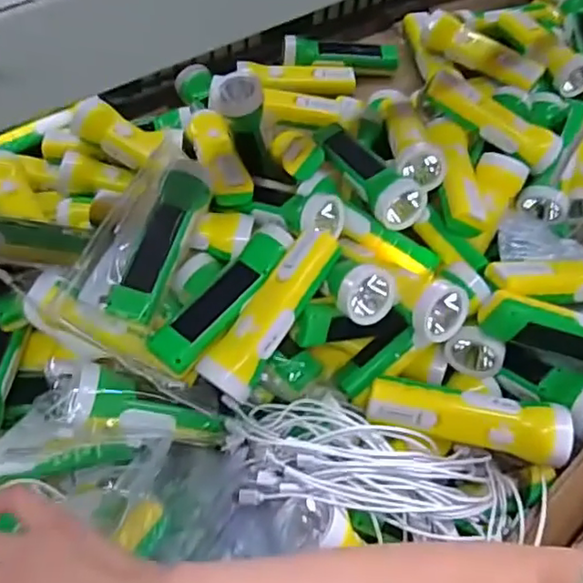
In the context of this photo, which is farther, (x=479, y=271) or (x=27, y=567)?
(x=479, y=271)

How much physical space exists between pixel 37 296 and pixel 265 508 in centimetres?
25.7

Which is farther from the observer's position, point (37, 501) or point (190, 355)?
point (190, 355)

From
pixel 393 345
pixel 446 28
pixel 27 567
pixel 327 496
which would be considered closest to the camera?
pixel 27 567

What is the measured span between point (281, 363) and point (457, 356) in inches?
6.68

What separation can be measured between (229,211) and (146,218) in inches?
3.77

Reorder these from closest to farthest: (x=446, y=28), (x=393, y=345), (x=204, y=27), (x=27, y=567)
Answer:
(x=204, y=27)
(x=27, y=567)
(x=393, y=345)
(x=446, y=28)

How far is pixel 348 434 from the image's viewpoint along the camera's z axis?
48.9cm

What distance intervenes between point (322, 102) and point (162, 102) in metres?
0.219

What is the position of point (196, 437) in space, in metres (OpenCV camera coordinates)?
(-0.082, 0.124, 0.514)

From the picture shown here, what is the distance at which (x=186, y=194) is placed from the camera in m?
0.551

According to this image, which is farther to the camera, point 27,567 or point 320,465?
point 320,465

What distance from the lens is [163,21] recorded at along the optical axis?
7.36 inches

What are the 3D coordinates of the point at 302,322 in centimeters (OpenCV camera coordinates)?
(1.0, 2.7, 54.6)

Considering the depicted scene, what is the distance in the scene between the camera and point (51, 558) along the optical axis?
311 millimetres

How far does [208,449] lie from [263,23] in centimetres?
39.6

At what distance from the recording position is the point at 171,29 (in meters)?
0.191

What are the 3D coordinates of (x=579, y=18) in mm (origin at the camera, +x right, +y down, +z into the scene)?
(413, -391, 815)

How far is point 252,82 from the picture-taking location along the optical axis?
597 mm

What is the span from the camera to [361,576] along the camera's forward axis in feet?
1.088

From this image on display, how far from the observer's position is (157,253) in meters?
0.525

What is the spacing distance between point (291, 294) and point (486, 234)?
0.251 meters

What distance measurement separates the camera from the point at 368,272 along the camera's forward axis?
0.531 metres
